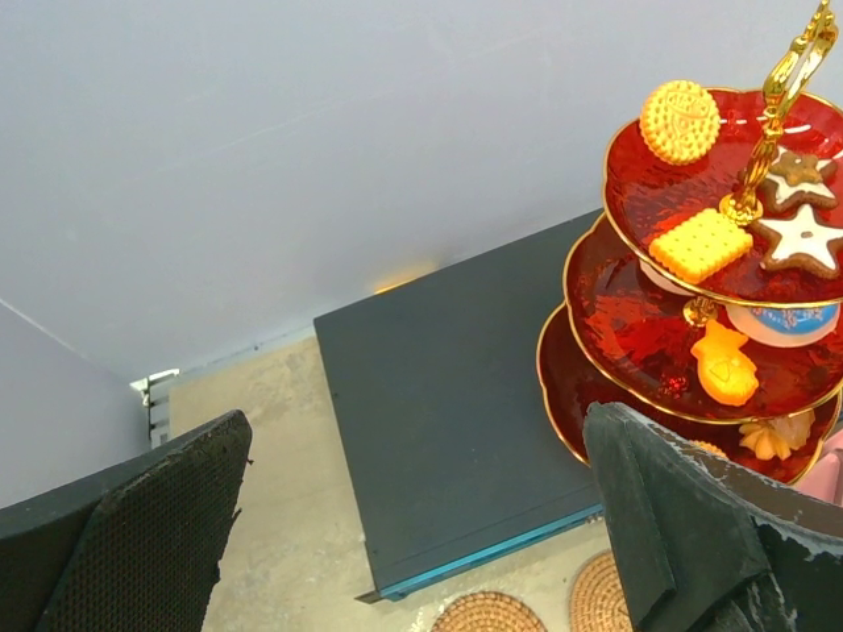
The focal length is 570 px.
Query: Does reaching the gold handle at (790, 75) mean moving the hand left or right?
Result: right
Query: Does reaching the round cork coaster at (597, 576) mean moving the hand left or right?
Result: right
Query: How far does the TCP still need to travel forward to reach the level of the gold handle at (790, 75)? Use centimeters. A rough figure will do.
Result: 17cm
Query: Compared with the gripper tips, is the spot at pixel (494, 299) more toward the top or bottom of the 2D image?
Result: top
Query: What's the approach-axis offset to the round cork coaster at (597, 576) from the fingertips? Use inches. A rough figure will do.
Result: 3in
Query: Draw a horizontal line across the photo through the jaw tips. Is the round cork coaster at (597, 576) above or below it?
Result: below
